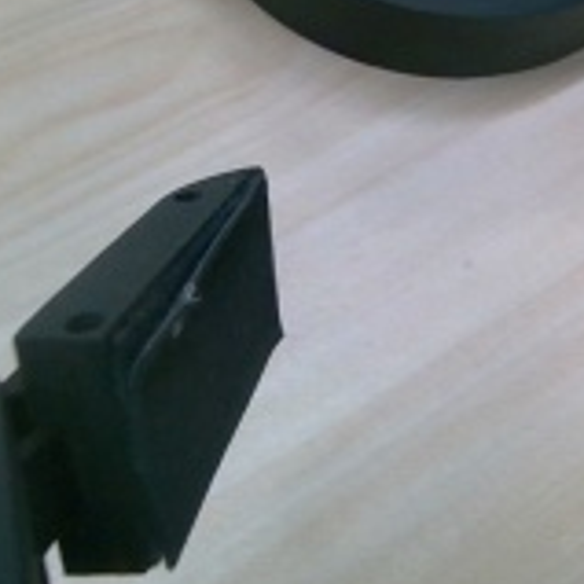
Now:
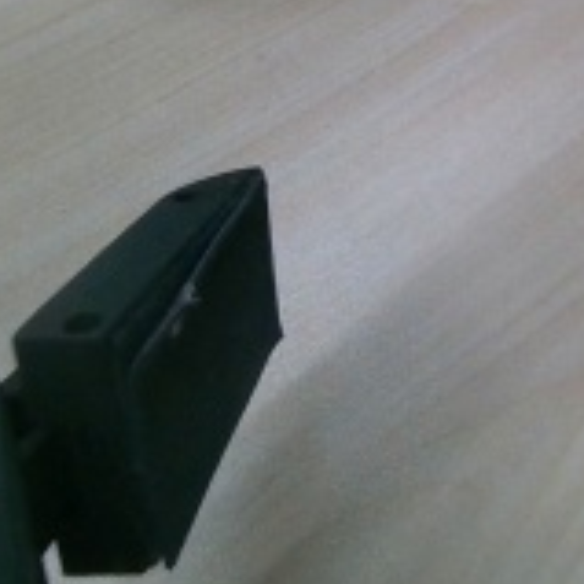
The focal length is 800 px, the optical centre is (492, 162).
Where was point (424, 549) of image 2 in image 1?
out of view
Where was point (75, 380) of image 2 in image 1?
on the gripper
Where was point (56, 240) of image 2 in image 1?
[312, 421]
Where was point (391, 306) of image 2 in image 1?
[564, 498]
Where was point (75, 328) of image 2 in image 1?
on the gripper
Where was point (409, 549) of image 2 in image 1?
out of view
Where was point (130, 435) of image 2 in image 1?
on the gripper
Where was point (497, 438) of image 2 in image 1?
out of view
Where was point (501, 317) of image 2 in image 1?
out of view
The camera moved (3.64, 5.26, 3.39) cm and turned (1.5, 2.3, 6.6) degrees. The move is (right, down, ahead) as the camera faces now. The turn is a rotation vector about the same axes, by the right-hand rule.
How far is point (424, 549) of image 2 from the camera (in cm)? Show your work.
Same point in image 1: out of view, so can't triangulate
Depth ≈ 12.7 cm
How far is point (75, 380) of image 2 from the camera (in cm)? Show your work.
Same point in image 1: it moves with the camera, so can't triangulate
Depth ≈ 6.4 cm
